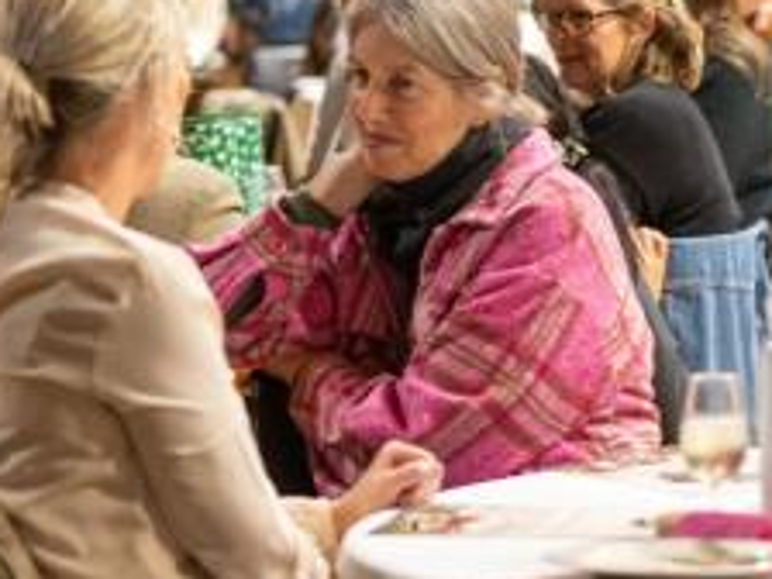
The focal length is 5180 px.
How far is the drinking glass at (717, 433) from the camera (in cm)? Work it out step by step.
Edge pixels: (713, 372), (713, 481)
Actual span: about 11.0 cm
Span in pixels = 481 - 372 = 109 px
Distance = focal length * actual span / span in pixels = 5180 * 11.0 / 109 = 522.8 cm
